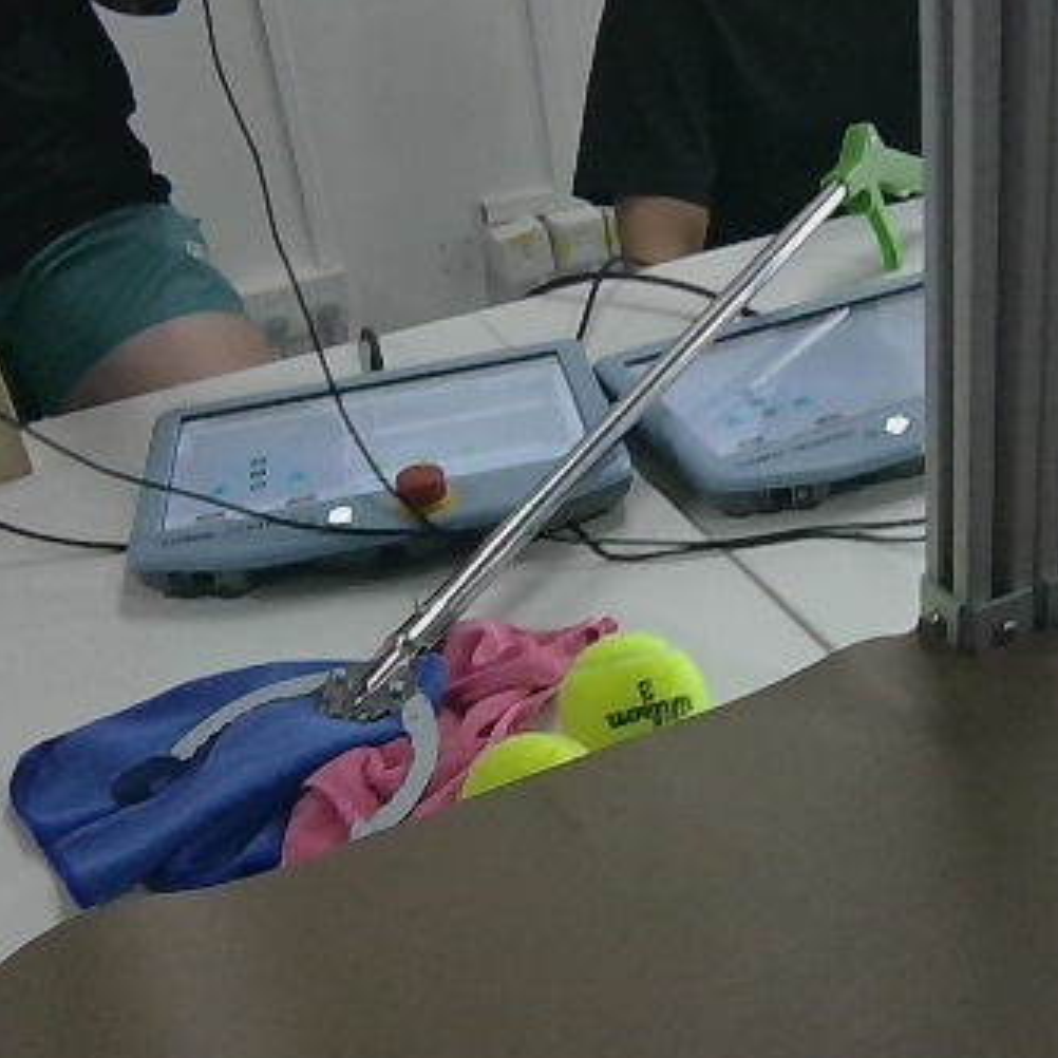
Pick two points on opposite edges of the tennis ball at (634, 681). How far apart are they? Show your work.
Real size ≈ 6.4 cm
Edges: (559, 712), (691, 659)
Size in the image = sqrt((691 - 559)^2 + (712 - 659)^2) = 142 px
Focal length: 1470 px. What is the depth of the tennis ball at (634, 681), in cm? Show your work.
Depth = focal length * real size / size in the image = 1470 * 6.4 / 142 = 66.3 cm
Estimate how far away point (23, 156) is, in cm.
114.8
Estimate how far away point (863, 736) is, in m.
0.533
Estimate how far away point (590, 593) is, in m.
0.824
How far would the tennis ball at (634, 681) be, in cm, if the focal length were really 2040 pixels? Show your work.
Depth = focal length * real size / size in the image = 2040 * 6.4 / 142 = 91.9 cm
